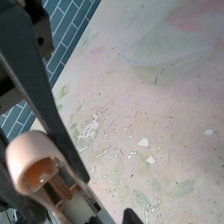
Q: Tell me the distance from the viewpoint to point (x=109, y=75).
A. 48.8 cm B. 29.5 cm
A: A. 48.8 cm
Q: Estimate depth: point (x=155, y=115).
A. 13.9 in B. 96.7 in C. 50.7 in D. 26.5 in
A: A. 13.9 in
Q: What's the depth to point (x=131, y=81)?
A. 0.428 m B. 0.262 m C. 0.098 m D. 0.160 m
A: A. 0.428 m
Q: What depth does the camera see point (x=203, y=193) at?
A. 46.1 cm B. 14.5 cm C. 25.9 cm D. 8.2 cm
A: C. 25.9 cm
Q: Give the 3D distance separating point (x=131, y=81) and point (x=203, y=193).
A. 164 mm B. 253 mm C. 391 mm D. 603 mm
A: B. 253 mm
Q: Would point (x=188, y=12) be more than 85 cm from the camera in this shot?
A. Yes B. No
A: B. No
